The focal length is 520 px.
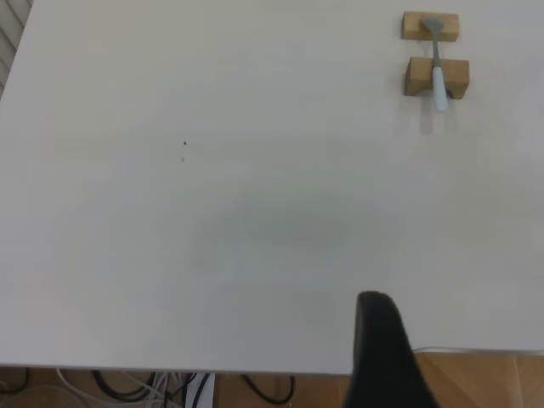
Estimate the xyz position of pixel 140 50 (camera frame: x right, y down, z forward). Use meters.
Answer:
(-0.162, -0.189, 0.619)

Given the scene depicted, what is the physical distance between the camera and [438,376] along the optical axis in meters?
1.316

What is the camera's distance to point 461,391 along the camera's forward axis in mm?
1296

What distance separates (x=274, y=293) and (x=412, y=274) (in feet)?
0.426

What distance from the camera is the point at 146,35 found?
0.629 meters

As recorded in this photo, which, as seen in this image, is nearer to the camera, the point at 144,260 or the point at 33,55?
the point at 144,260

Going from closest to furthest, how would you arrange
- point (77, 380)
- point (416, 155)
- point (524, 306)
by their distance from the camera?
point (524, 306) < point (416, 155) < point (77, 380)

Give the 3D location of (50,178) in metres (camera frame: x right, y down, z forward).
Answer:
(-0.237, -0.033, 0.547)

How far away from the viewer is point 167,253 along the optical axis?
0.505 metres

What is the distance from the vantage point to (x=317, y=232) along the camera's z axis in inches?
19.99

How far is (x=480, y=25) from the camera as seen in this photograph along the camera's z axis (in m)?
0.612

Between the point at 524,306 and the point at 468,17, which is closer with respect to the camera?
the point at 524,306

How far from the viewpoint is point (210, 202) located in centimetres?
52.7

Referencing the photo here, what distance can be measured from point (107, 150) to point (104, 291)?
158mm

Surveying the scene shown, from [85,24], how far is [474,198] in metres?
0.496

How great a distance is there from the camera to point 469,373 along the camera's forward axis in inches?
51.70

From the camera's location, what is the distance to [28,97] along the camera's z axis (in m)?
0.596

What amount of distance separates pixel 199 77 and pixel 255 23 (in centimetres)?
10.2

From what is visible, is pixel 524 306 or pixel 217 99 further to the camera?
pixel 217 99

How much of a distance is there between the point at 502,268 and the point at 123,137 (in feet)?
1.330

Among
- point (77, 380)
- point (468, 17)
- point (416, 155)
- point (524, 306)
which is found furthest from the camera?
point (77, 380)

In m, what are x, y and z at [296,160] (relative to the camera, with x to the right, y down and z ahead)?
(0.019, -0.053, 0.545)
